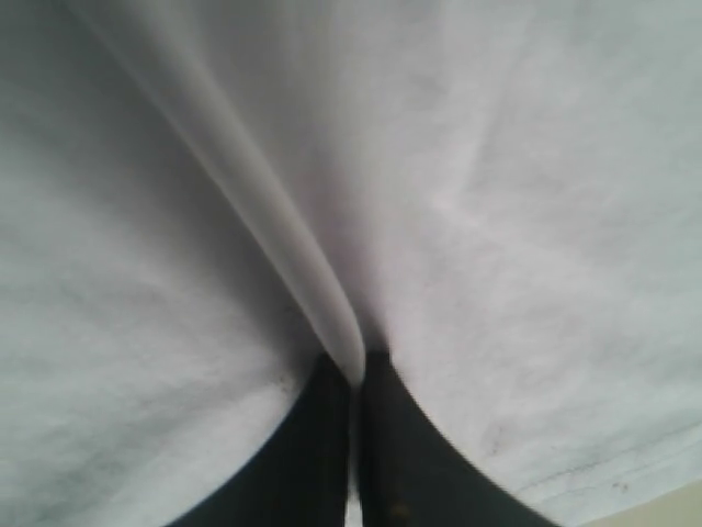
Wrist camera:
[INFO] pixel (268,38) distance from viewpoint (cm): 9
[INFO] nearer of pixel (108,146) and pixel (188,400): pixel (108,146)
[INFO] est. distance pixel (268,38) to pixel (21,378) (cm): 8
[INFO] sensor-to-pixel (21,378) distance (cm): 10
[INFO] pixel (312,55) camera distance (cm): 9
[INFO] range pixel (312,55) to pixel (188,400) (cm): 7
[INFO] camera depth of pixel (415,234) (cm): 11
